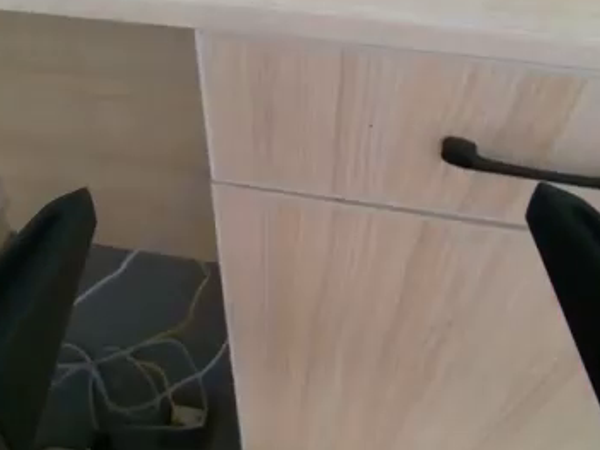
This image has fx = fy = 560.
Estimate the camera's range to the surface at (202, 257). [inches] Roughly is fine. Return JSON. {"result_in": 51}
The surface at (111, 12) or the surface at (522, 192), farther from camera? Return JSON. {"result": "surface at (522, 192)"}
What depth does the camera see the surface at (141, 146) at (inches)? Roughly is fine. Return JSON. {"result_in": 41}
Determine whether the surface at (45, 98) is positioned at a distance of less than 20 in from the camera. Return JSON. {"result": false}
Which of the surface at (570, 266) and the surface at (303, 209) is the camera farther from? Return JSON. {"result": "surface at (303, 209)"}
How much is the distance from the surface at (303, 209) to the surface at (570, 266) (inches)? Roughly is fine. Return JSON. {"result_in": 14}
